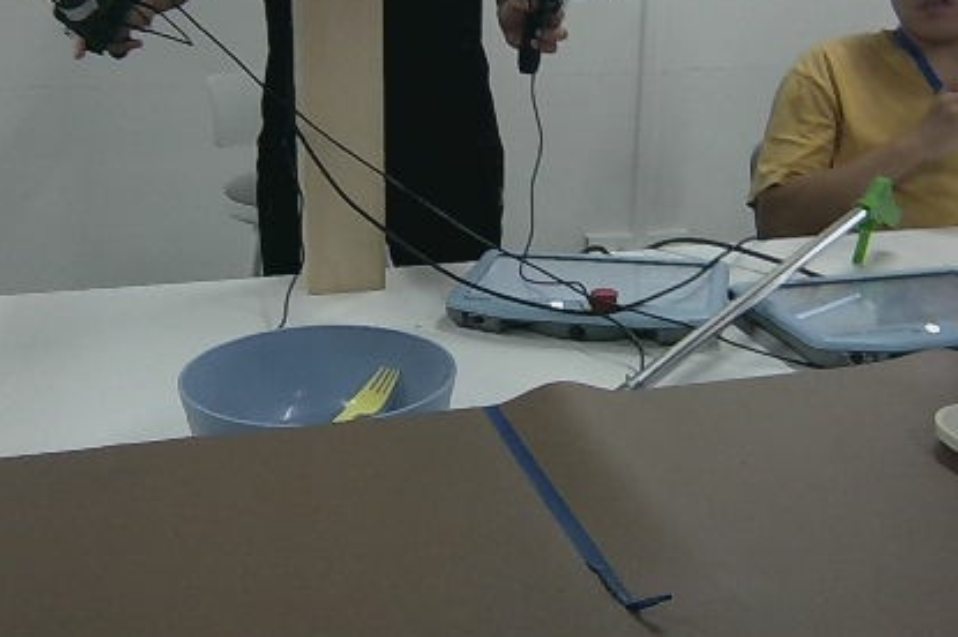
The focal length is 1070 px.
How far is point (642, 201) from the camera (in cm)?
275.8
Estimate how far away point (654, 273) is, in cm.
122.5
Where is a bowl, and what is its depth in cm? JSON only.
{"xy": [289, 375], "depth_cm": 83.4}
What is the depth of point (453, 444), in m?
0.64
